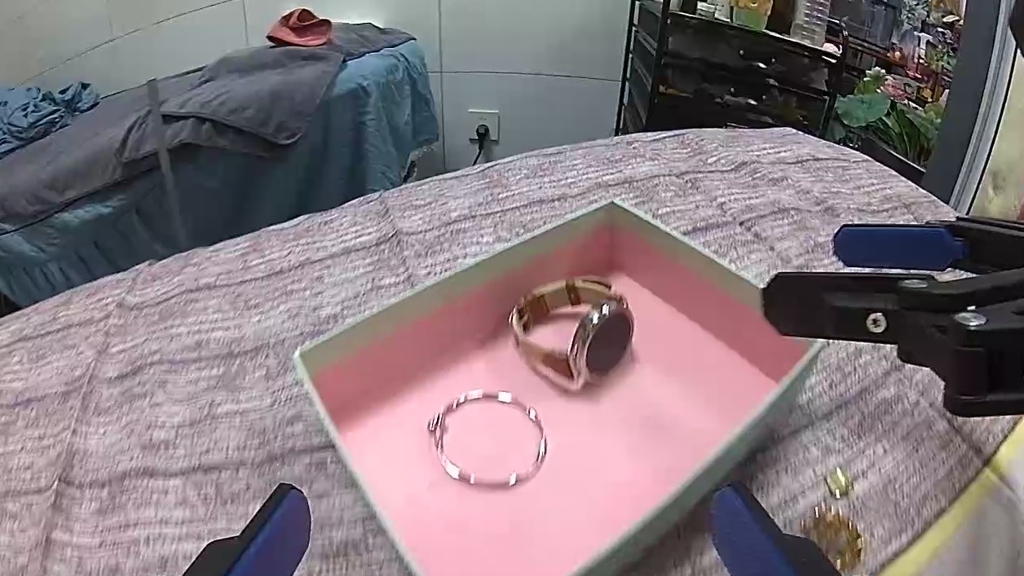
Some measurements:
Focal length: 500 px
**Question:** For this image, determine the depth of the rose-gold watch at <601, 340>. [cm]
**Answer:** 23.3

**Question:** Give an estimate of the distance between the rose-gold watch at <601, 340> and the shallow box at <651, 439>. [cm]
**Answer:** 5.3

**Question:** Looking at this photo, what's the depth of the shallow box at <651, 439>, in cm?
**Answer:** 22.6

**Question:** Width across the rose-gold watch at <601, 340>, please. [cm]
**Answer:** 5.9

